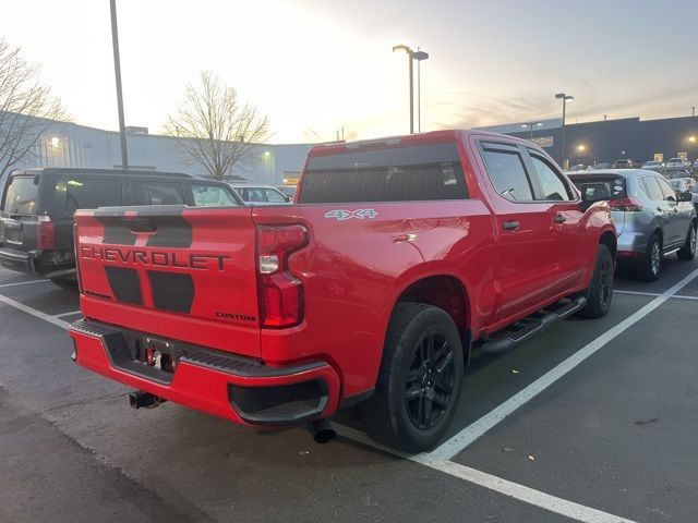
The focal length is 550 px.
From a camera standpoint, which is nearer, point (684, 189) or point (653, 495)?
point (653, 495)

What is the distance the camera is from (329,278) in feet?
8.65

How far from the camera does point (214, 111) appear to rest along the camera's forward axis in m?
30.0

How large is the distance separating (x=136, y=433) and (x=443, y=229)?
8.06 ft

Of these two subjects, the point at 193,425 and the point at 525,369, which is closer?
the point at 193,425

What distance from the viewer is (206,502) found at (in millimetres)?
2885

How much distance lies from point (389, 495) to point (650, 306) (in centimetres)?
557

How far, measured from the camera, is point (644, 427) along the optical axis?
3.67 metres

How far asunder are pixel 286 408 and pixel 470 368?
265cm

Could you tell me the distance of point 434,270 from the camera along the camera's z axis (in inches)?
130

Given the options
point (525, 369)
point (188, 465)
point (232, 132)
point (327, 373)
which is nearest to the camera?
point (327, 373)

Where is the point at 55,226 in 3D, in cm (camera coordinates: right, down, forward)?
(-399, -48, 751)

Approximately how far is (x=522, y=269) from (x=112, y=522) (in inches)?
129

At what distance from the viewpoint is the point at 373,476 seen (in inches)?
122

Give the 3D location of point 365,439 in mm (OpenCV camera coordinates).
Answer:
(108, 1144, 3555)

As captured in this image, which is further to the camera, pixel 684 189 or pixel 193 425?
pixel 684 189

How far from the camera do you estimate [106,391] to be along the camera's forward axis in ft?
15.0

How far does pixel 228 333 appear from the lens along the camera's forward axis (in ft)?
8.73

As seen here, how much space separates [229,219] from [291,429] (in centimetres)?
176

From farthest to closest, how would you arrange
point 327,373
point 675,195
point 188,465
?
point 675,195 → point 188,465 → point 327,373

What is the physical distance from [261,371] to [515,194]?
285 centimetres

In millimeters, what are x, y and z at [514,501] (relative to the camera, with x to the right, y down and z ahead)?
(845, 1230, 2832)

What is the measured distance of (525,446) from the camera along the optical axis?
343cm
